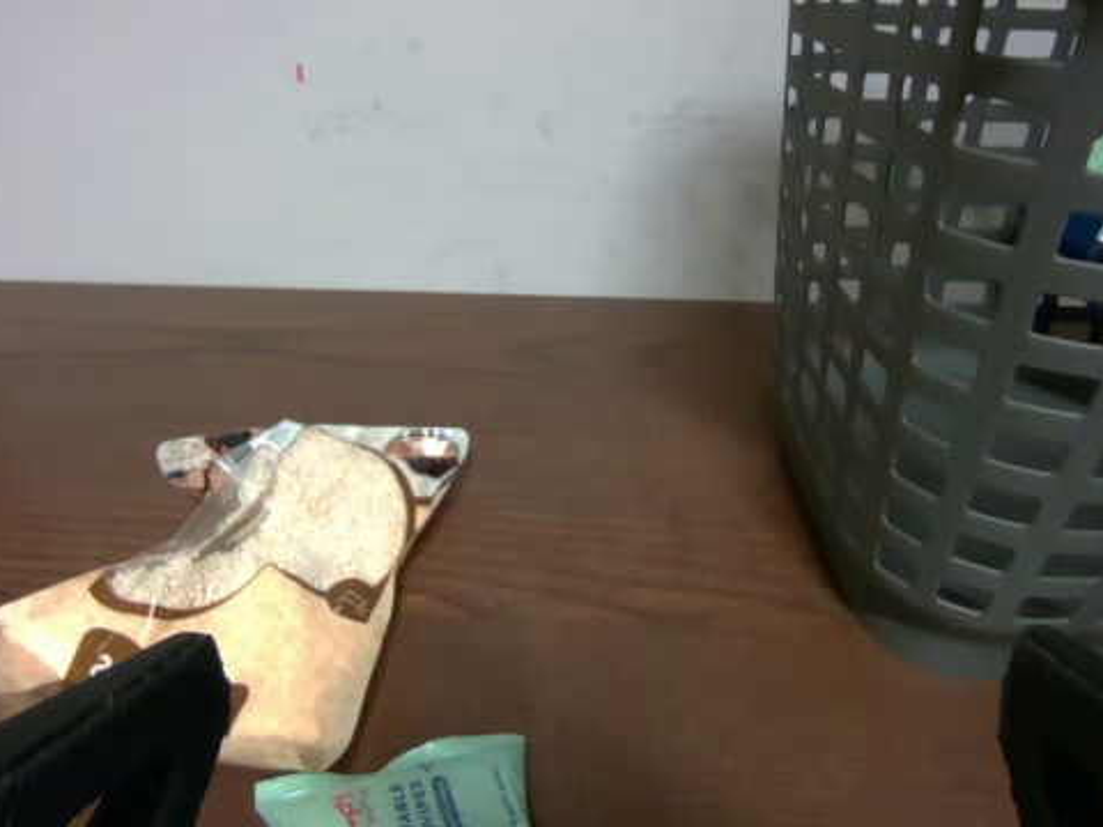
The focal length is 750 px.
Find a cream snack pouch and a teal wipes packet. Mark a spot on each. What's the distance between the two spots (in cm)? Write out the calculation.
Cream snack pouch: pixel (267, 577), depth ≈ 30.9 cm
Teal wipes packet: pixel (451, 784), depth ≈ 22.6 cm
Gap across the image ≈ 10.1 cm
Depth gap = 30.9 - 22.6 = 8.3 cm
Straight-line distance = √(gap across the image² + depth gap²) = √(10.1² + 8.3²) = 13.1 cm
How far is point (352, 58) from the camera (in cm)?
52.1
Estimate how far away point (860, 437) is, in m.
0.30
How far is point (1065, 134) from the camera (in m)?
0.17
